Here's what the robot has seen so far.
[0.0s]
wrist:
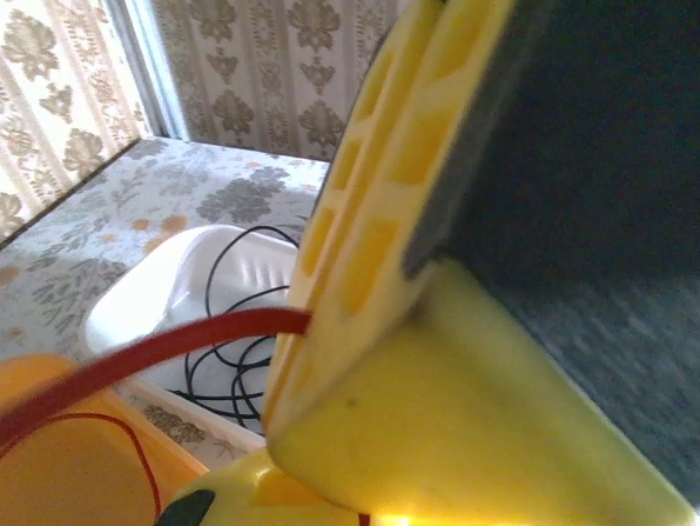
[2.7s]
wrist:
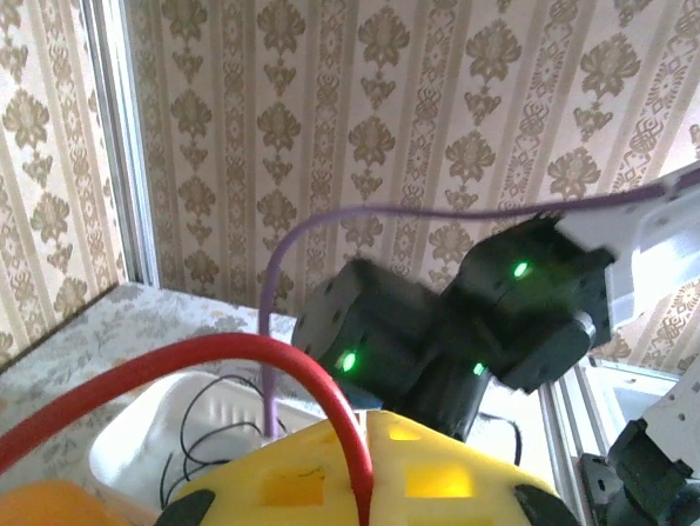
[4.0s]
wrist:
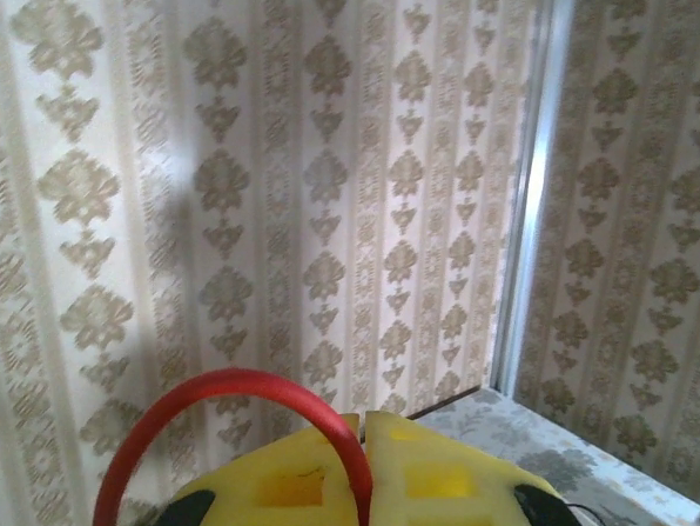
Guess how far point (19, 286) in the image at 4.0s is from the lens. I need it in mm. 434 millimeters
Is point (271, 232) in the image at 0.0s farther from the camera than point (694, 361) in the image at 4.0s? no
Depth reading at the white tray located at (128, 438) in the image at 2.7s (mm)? 486 millimeters
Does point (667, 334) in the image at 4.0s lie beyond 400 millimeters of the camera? yes
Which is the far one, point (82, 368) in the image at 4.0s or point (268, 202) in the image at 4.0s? point (268, 202) in the image at 4.0s
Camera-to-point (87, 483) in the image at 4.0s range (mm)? 514 millimeters
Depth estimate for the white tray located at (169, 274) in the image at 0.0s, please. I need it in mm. 414 millimeters
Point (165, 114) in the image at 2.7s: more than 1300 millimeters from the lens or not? no
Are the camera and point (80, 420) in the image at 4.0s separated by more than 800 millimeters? no
